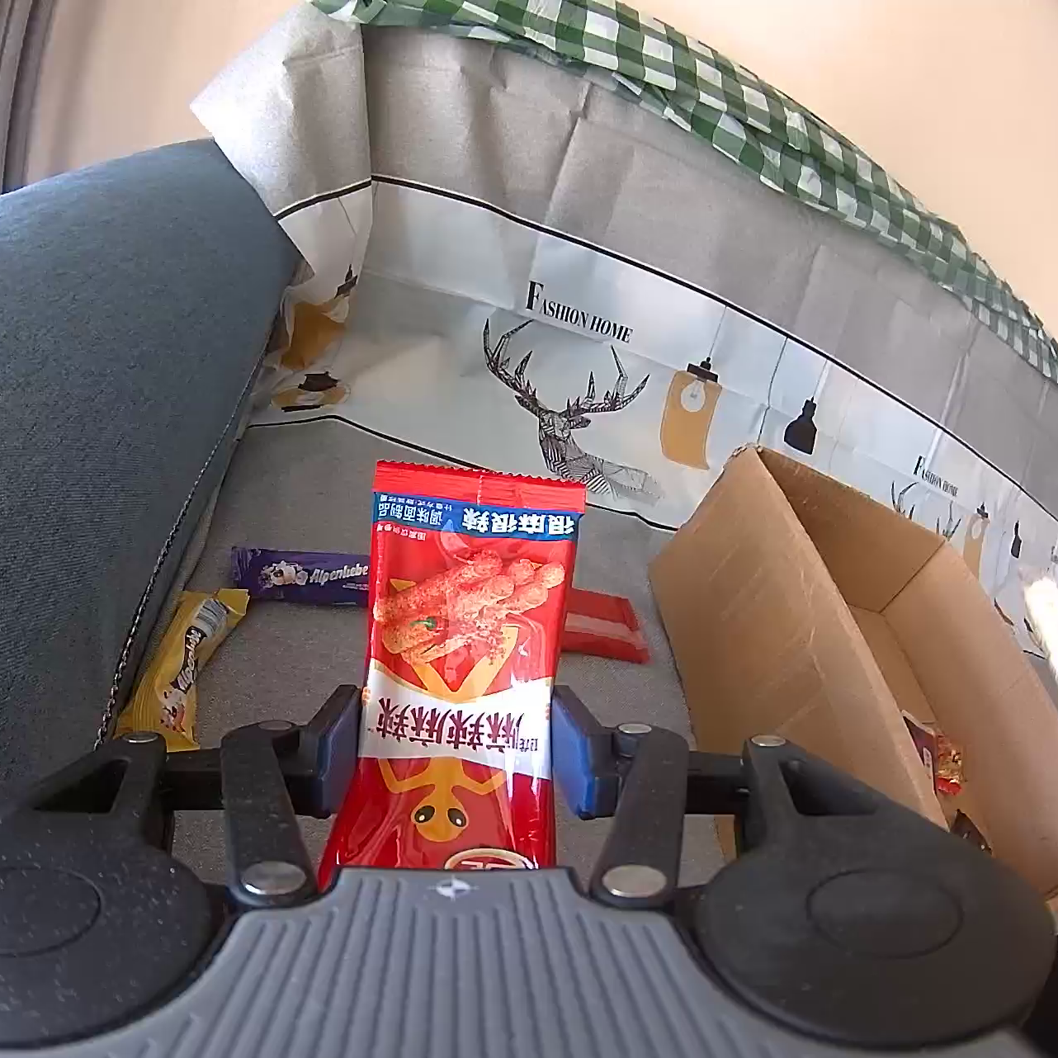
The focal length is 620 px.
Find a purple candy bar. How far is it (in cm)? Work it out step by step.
Position in the image: (332, 578)
Endpoints: (298, 601), (301, 551)
Size in the image = sqrt((301 - 298)^2 + (601 - 551)^2) = 50 px
Actual size: about 2.6 cm
Depth = focal length * actual size / size in the image = 620 * 2.6 / 50 = 32.2 cm
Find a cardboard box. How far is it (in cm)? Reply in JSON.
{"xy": [817, 616], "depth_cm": 27.4}
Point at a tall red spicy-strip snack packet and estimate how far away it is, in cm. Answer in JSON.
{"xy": [469, 553], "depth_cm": 15.9}
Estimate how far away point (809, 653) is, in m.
0.274
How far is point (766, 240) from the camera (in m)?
0.544
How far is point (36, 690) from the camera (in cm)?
13.1
